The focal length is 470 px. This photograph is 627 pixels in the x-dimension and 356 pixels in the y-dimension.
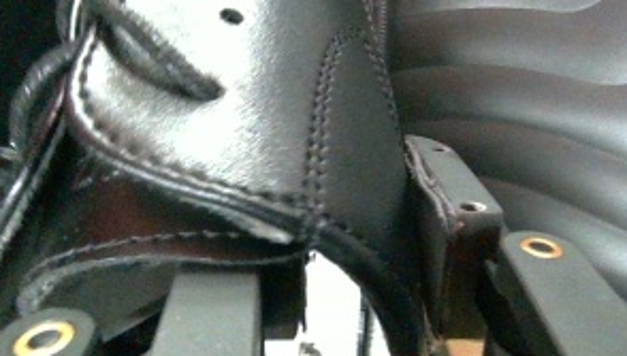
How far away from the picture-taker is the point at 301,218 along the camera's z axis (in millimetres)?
68

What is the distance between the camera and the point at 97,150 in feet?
0.227

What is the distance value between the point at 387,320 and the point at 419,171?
31 mm

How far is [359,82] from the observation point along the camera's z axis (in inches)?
3.57

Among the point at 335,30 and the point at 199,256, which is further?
the point at 335,30

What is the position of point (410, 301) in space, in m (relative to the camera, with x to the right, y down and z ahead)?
(0.016, 0.020, 0.076)

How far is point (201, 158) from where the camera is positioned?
0.069m

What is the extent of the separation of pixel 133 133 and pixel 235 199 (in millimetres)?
19

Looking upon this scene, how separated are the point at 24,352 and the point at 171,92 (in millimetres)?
41

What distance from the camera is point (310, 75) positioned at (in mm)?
83

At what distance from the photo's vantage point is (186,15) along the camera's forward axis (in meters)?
0.082

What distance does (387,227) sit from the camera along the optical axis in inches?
3.06

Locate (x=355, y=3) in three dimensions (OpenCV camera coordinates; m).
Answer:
(0.010, -0.044, 0.113)

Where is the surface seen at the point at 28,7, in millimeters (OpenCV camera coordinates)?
(-700, -421, 1115)

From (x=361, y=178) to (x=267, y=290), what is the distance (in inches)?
0.94

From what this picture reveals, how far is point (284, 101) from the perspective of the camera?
0.077 m

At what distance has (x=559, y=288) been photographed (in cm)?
6.4

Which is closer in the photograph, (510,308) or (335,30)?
(510,308)

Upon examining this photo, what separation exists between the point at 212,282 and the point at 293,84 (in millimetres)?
35

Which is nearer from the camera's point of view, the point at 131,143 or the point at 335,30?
the point at 131,143
